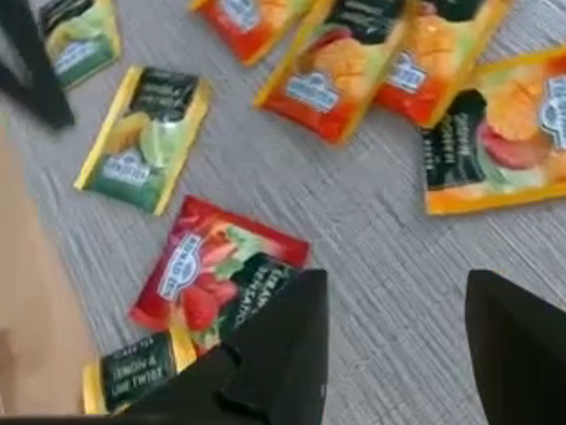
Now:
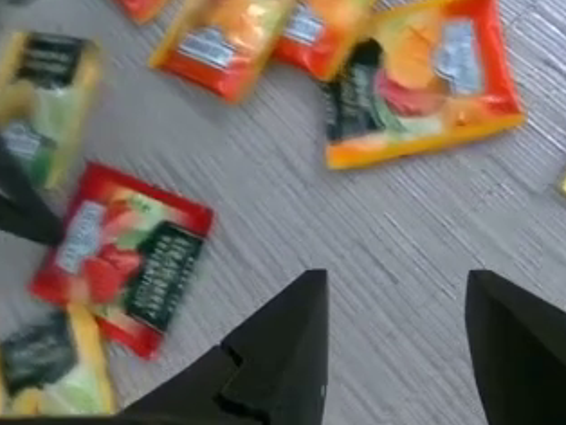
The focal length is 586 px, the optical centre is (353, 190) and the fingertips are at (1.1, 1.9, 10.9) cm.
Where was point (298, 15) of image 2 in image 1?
[401, 63]
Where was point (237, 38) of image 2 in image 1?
[340, 83]
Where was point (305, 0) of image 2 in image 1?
[409, 49]
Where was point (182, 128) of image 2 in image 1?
[285, 166]
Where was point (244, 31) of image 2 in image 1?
[347, 76]
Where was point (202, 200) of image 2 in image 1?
[300, 235]
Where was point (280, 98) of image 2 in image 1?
[381, 142]
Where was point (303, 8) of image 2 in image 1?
[407, 56]
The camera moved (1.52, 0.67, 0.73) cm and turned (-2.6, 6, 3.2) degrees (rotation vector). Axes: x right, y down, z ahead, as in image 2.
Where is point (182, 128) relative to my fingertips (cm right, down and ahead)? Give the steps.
Match in image 1: (285, 166)
Lens distortion: small
Without the rotation = (285, 166) rotated by (2.6, -6, -3.2) degrees = (220, 144)
Shift in x = 220 - 182 = 38 px
Pixels from centre = 220 - 353 = -133 px
Depth = (focal length * move right - pixels from centre * move ahead) / shift = (586 * 1.52 - (-133) * 0.73) / 38 = (890.72 - (-97.09)) / 38 = 987.81 / 38 = 26.0 cm
Right of the camera = (x - centre x) * depth / focal length = (182 - 353) * 26.0 / 586 = -7.6 cm
Down from the camera = (y - centre y) * depth / focal length = (128 - 190) * 26.0 / 586 = -2.8 cm
From the fingertips = (right, down, depth) - fingertips = (-7.6, -2.8, 26.0) - (1.1, 1.9, 10.9) = (-8.7, -4.7, 15.1) cm
If I closed now, would that point be between the fingertips? no
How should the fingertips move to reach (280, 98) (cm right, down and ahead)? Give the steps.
Match in image 1: (381, 142)
Lens distortion: small
Without the rotation = (381, 142) rotated by (2.6, -6, -3.2) degrees = (316, 115)
Shift in x = 316 - 280 = 36 px
Pixels from centre = 316 - 353 = -37 px
Depth = (focal length * move right - pixels from centre * move ahead) / shift = (586 * 1.52 - (-37) * 0.73) / 36 = (890.72 - (-27.01)) / 36 = 917.73 / 36 = 25.5 cm
Right of the camera = (x - centre x) * depth / focal length = (280 - 353) * 25.5 / 586 = -3.2 cm
Down from the camera = (y - centre y) * depth / focal length = (98 - 190) * 25.5 / 586 = -4.0 cm
From the fingertips = (right, down, depth) - fingertips = (-3.2, -4.0, 25.5) - (1.1, 1.9, 10.9) = (-4.3, -5.9, 14.6) cm
If I closed now, would that point be between the fingertips? no
